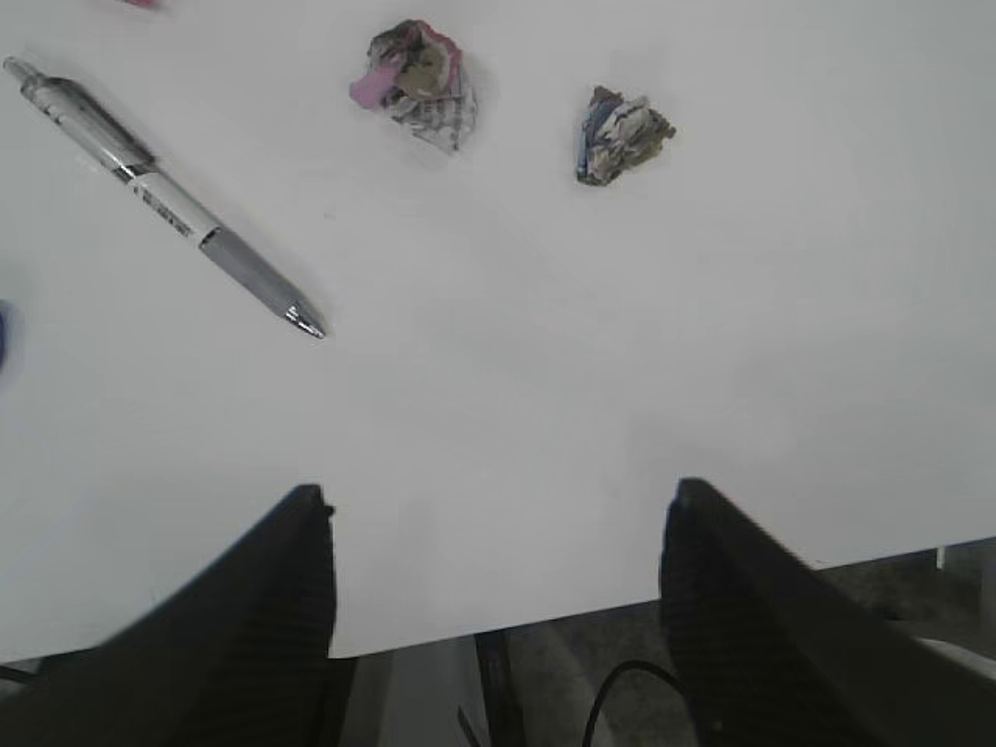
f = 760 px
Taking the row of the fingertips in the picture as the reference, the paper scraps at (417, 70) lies above it.
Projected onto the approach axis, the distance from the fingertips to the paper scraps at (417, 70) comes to 6.9 in.
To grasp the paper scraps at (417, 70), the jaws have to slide left.
